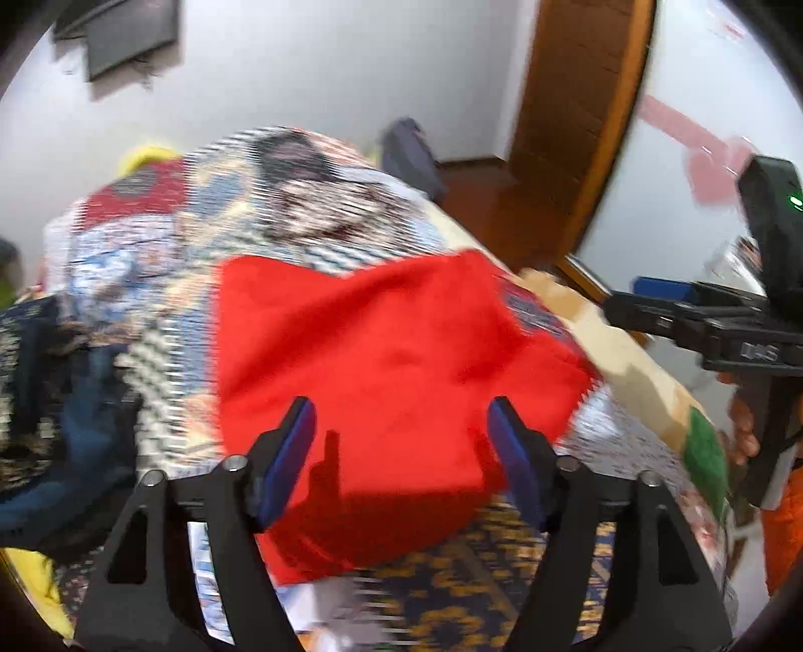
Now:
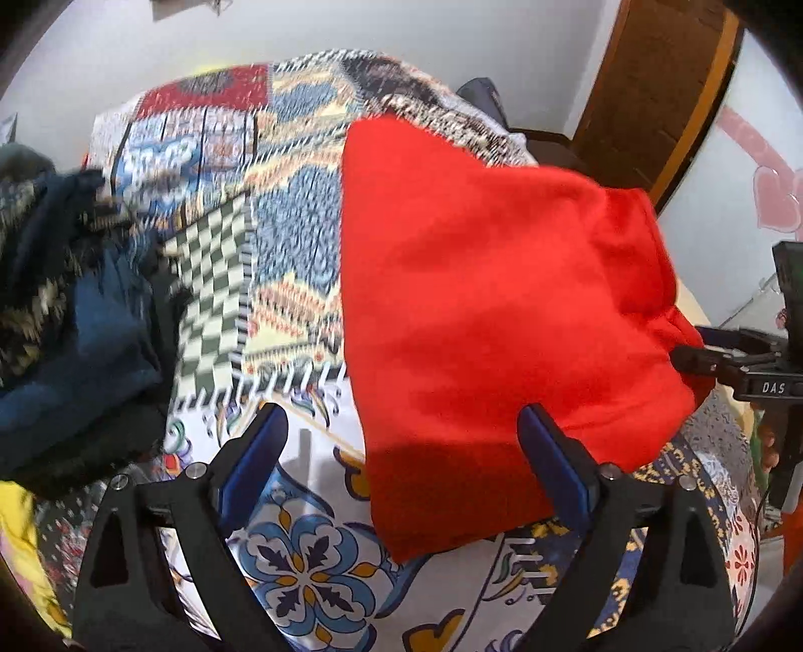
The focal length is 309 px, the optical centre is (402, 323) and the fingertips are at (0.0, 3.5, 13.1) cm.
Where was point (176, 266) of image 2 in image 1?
[127, 373]
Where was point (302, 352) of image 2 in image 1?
[218, 448]
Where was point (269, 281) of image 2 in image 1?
[192, 395]
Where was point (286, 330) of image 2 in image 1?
[205, 432]
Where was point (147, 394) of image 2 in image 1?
[123, 482]
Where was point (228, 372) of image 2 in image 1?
[171, 464]
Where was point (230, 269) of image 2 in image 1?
[163, 380]
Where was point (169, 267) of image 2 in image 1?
[122, 375]
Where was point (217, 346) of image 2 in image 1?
[160, 445]
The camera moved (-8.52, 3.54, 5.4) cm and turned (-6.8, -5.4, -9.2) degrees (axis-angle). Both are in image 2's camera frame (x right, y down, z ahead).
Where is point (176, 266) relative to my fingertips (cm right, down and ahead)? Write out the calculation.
Same point in image 1: (127, 373)
Lens distortion: too large to triangulate
Depth ≈ 23.9 cm
Right of the camera ≈ -22.0 cm
Down from the camera ≈ -5.6 cm
From the fingertips = (right, down, depth) - fingertips = (-22.0, -5.6, 23.9) - (0.0, 3.5, 13.1) = (-22.0, -9.1, 10.8) cm
Would closing now pinch that exact spot? no
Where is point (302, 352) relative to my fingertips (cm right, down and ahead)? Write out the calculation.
Same point in image 1: (218, 448)
Lens distortion: too large to triangulate
Depth ≈ 16.6 cm
Right of the camera ≈ -5.5 cm
Down from the camera ≈ 1.7 cm
From the fingertips = (right, down, depth) - fingertips = (-5.5, 1.7, 16.6) - (0.0, 3.5, 13.1) = (-5.5, -1.8, 3.5) cm
Would closing now pinch that exact spot? no
